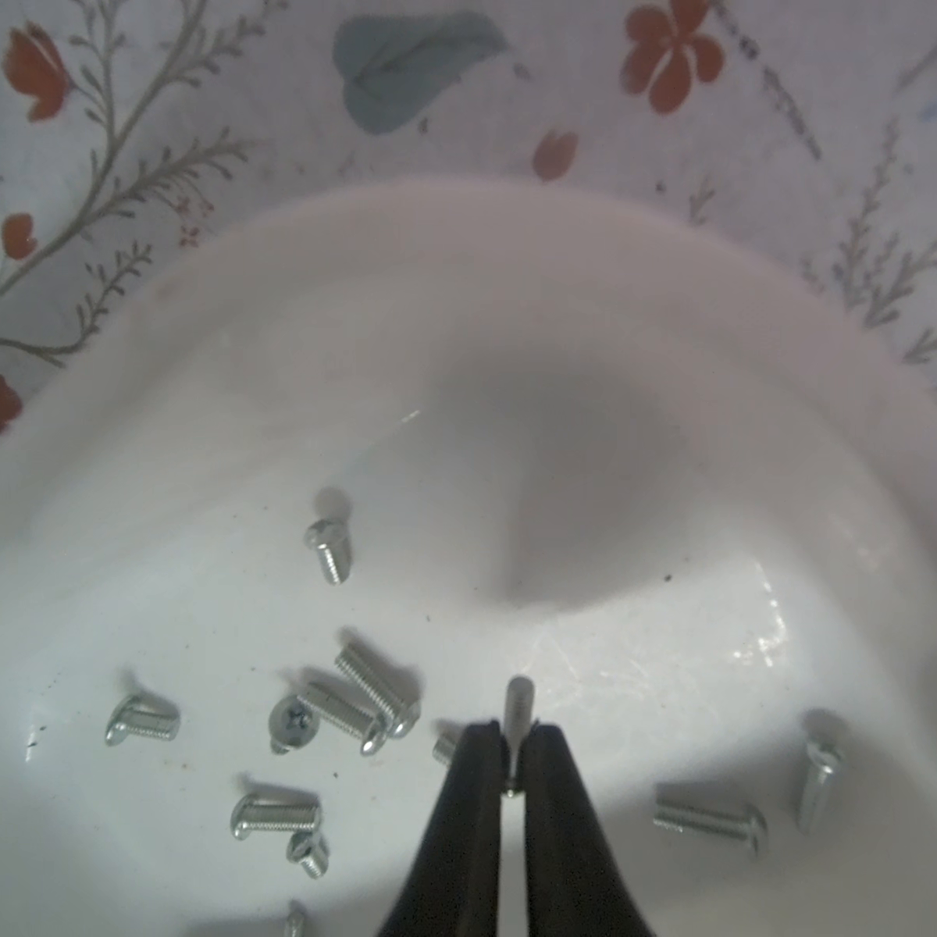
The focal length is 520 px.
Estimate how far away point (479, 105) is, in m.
0.094
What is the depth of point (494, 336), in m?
0.101
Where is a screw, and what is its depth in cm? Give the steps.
Pixel: (354, 665)
Edges: (336, 658), (412, 726)
Apparent span = √((412 − 336)² + (726 − 658)²) = 102 px
Real span ≈ 2.4 cm
Distance = focal length × real span / apparent span = 520 × 2.4 / 102 = 12.2 cm
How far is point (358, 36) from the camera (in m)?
0.095
